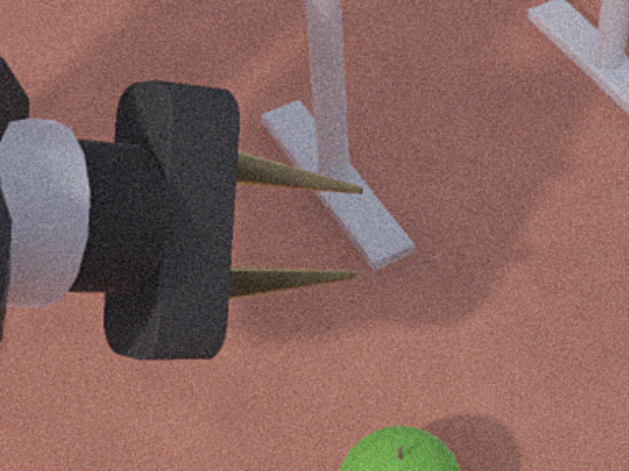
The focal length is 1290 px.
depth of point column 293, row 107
911 mm
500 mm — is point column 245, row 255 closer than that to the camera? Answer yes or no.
No
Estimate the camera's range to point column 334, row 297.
809 mm
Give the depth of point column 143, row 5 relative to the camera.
1017 mm
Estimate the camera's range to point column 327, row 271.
640 mm
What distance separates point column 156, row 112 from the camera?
573 mm
